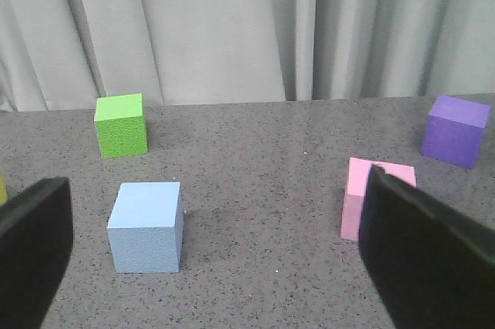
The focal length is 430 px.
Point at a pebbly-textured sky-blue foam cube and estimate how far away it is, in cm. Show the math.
Location: (146, 221)
Edge pixels: (145, 182), (146, 271)
Span in pixels = √((146 − 145)² + (271 − 182)²) = 89 px
Physical span ≈ 8.3 cm
Distance from the camera = focal length × physical span ÷ span in pixels = 430 × 8.3 ÷ 89 = 40.1 cm
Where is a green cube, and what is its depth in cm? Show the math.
Location: (119, 116)
Edge pixels: (116, 95), (124, 154)
Span in pixels = √((124 − 116)² + (154 − 95)²) = 60 px
Physical span ≈ 8.2 cm
Distance from the camera = focal length × physical span ÷ span in pixels = 430 × 8.2 ÷ 60 = 58.8 cm
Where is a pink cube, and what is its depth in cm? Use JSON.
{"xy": [359, 167], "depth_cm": 44.3}
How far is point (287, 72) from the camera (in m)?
0.69
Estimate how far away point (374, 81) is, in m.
0.71
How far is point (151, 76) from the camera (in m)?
0.66
